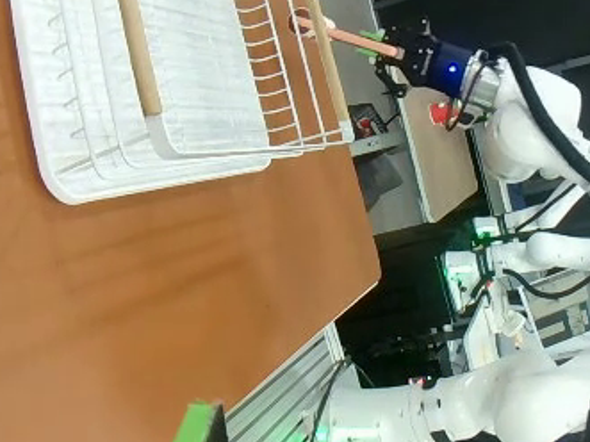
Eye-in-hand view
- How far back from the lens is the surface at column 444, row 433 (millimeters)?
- That's 953 mm.
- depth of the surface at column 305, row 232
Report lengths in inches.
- 37.1 in, roughly.
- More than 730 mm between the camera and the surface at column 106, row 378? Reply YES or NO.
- NO
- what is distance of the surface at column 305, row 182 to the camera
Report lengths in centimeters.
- The camera is 98.9 cm from the surface at column 305, row 182.
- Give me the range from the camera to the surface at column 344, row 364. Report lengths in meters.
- The depth is 1.135 m.
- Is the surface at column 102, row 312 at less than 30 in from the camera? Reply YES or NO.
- YES
